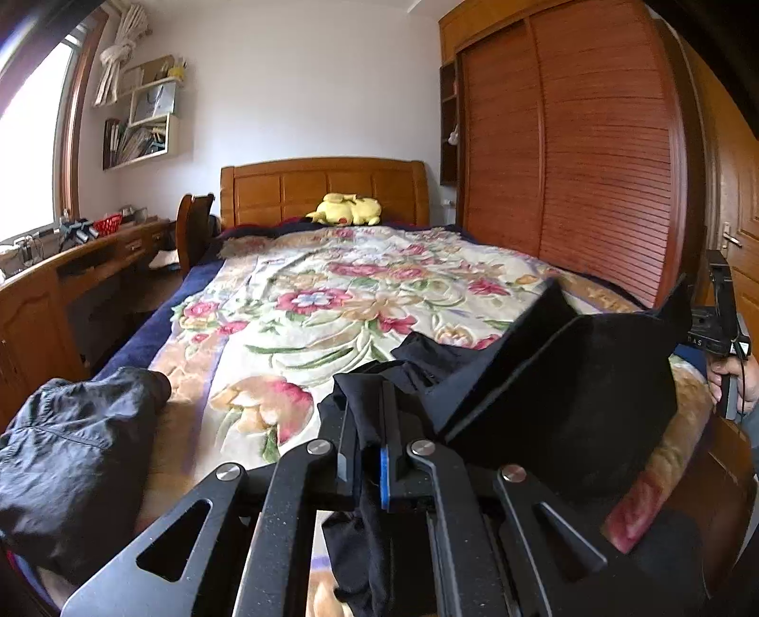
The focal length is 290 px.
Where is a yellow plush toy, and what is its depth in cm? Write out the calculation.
Pixel: (338, 209)
Edge pixels: (317, 207), (380, 213)
Span in the image = √((380 − 317)² + (213 − 207)²) = 63 px
True span ≈ 36.5 cm
Distance from the camera = focal length × true span / span in the image = 290 × 36.5 / 63 = 168.0 cm
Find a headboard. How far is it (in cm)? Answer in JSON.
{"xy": [259, 193], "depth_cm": 158.4}
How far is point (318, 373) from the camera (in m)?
0.451
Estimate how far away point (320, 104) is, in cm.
151.3
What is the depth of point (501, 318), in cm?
63.3
